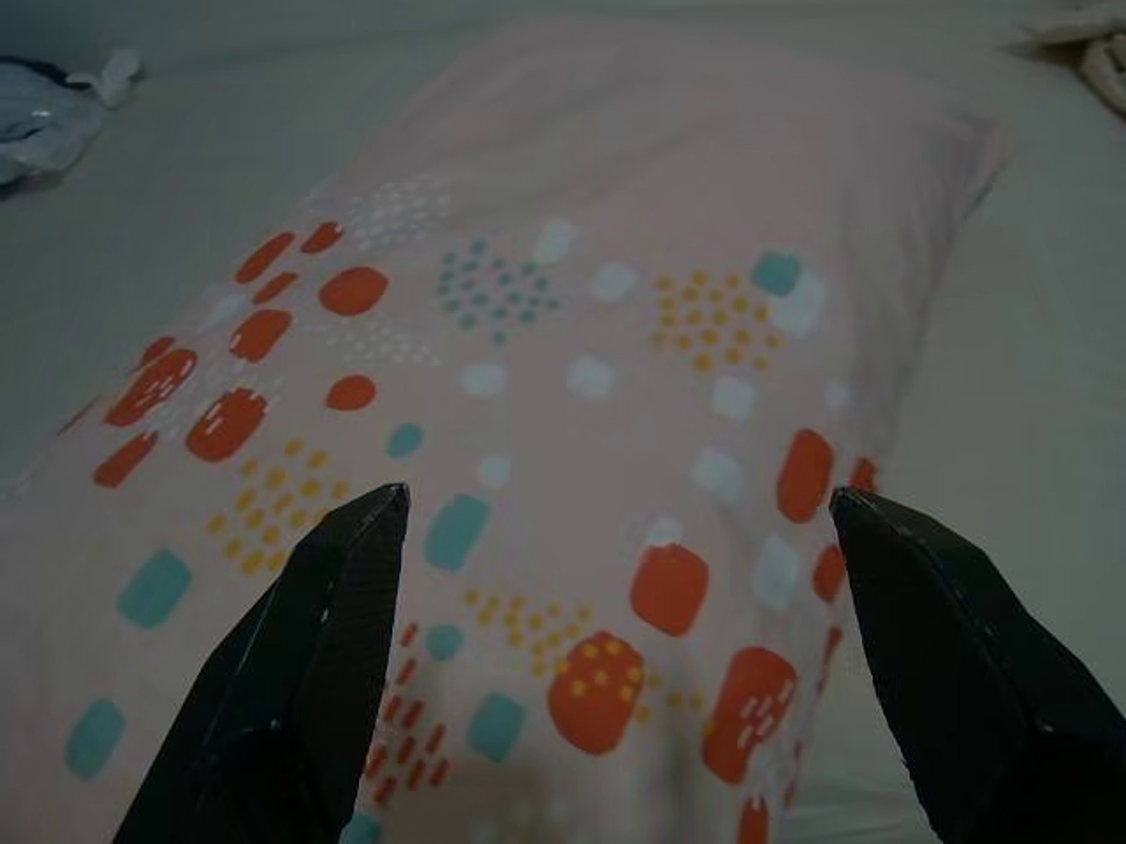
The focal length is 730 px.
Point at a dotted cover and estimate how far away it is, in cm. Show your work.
Location: (599, 317)
Edge pixels: (64, 429), (889, 429)
Size in pixels = 889 - 64 = 825 px
Actual size: about 37.8 cm
Distance from the camera = focal length * actual size / size in pixels = 730 * 37.8 / 825 = 33.4 cm
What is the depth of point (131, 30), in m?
0.916
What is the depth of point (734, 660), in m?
0.254
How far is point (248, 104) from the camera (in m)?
0.843
